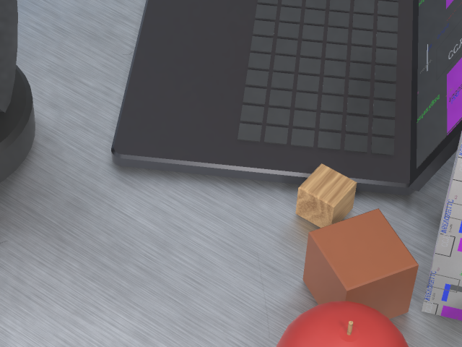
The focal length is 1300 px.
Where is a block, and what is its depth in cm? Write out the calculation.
Location: (361, 264)
Edge pixels: (306, 248), (417, 270)
Span in the image = sqrt((417 - 306)^2 + (270 - 248)^2) = 113 px
Actual span: about 7.1 cm
Distance = focal length * actual span / span in the image = 1300 * 7.1 / 113 = 81.7 cm
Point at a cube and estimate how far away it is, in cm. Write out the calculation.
Location: (325, 196)
Edge pixels: (312, 222), (339, 172)
Span in the image = sqrt((339 - 312)^2 + (222 - 172)^2) = 57 px
Actual span: about 3.8 cm
Distance = focal length * actual span / span in the image = 1300 * 3.8 / 57 = 86.7 cm
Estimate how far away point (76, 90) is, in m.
0.967
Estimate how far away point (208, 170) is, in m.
0.907
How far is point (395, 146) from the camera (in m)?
0.922
